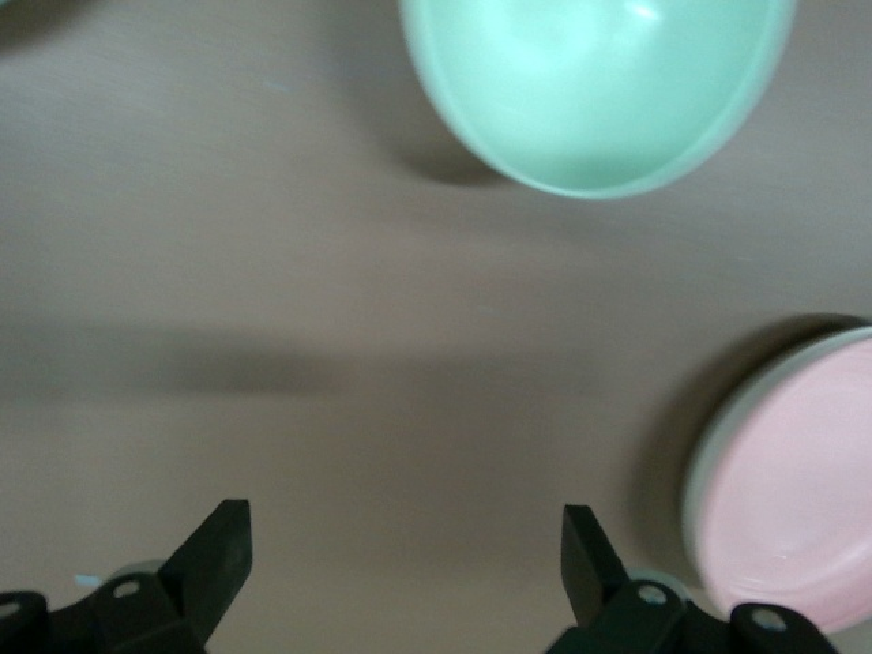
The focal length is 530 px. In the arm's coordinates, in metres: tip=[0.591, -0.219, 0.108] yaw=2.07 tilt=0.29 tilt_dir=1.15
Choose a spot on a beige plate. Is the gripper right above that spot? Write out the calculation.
Beige plate: pixel (696, 462)
Spot straight below the gripper: (380, 389)
Error right in the picture ≈ 0.173 m
Error up in the picture ≈ -0.056 m
Picture right, in the arm's axes = (cos(yaw), sin(yaw)) = (cos(2.07), sin(2.07)) = (-0.479, 0.878)
Picture up, in the arm's axes = (-sin(yaw), cos(yaw)) = (-0.878, -0.479)
Move = error right × picture right + error up × picture up = 0.173 × (-0.479, 0.878) + (-0.056) × (-0.878, -0.479) = (-0.034, 0.179) m
Goal = tip + move = (0.591, -0.219) + (-0.034, 0.179) = (0.557, -0.040) m
Distance to move = √((-0.034)² + 0.179²) = 0.182 m
Lined up (within 0.02 m)? 0.182 ≥ 0.02, so no
